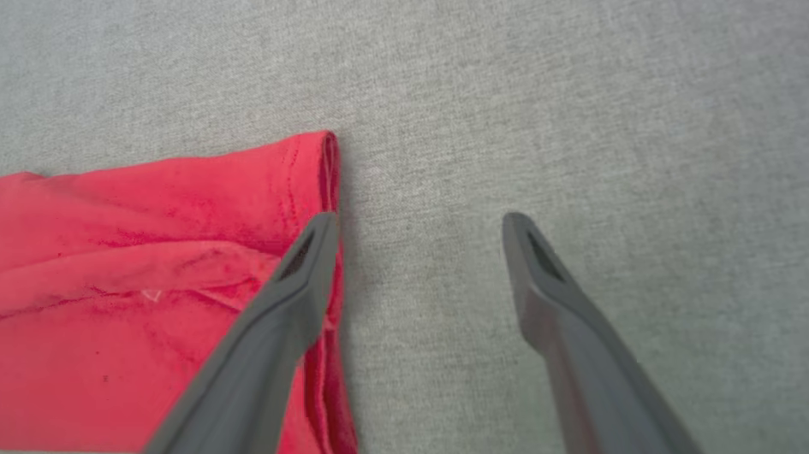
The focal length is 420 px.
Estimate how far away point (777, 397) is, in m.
0.117
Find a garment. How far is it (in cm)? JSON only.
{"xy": [65, 285], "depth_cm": 17.5}
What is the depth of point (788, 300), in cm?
12.1
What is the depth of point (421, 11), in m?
0.171
